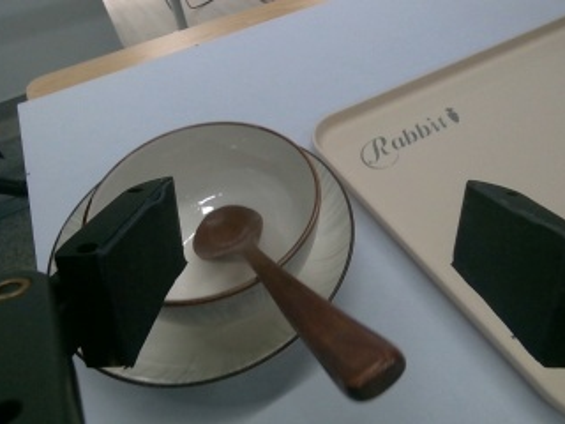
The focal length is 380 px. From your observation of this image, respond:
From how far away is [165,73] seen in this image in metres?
0.417

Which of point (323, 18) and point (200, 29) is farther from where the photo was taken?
point (200, 29)

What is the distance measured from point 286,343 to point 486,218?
0.391ft

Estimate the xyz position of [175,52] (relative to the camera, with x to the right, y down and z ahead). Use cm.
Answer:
(-12.3, -18.5, 44.6)

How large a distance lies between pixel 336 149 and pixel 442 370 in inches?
7.02

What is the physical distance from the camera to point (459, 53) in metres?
0.385

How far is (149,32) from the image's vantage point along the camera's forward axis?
2.124 meters

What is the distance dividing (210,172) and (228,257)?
5.4cm

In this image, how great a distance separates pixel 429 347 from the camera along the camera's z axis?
0.669 feet

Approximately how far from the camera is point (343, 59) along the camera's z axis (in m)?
0.402

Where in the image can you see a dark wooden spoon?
(290, 295)

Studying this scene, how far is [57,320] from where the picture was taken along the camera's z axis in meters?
0.063

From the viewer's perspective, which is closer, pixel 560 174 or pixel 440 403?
pixel 440 403

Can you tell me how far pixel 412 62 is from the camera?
0.383m

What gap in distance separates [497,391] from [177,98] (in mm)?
354

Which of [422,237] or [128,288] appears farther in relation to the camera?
[422,237]

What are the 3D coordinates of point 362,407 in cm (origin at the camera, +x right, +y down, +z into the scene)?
(4.0, 9.7, 18.8)

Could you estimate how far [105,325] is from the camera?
0.076 meters
